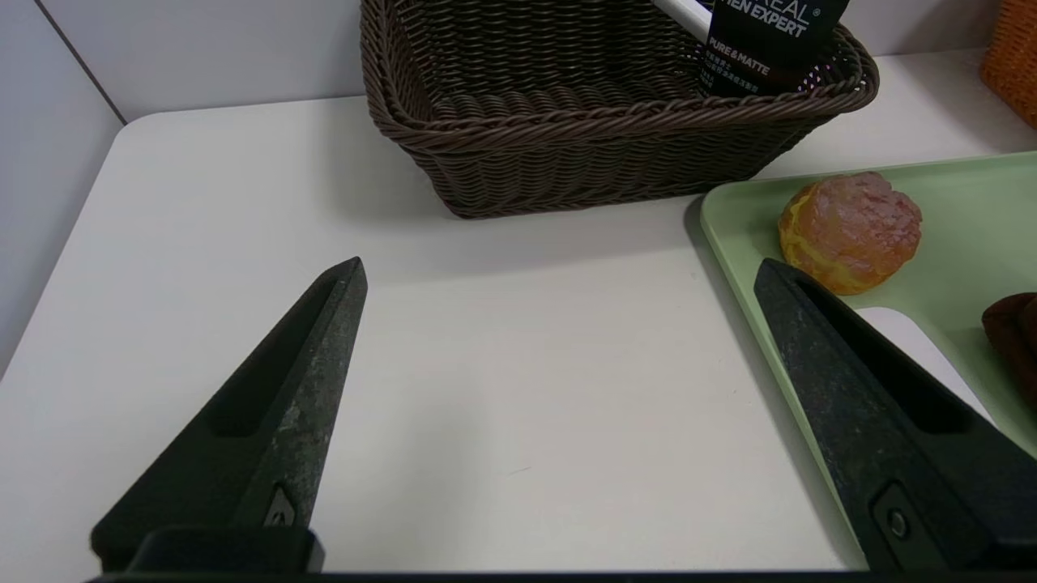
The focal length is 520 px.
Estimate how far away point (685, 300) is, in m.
0.322
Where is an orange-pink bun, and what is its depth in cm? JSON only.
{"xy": [851, 231], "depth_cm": 29.2}
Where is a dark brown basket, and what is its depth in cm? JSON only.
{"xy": [568, 138], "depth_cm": 27.1}
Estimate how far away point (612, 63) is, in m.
0.438
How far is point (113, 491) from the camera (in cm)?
25.5
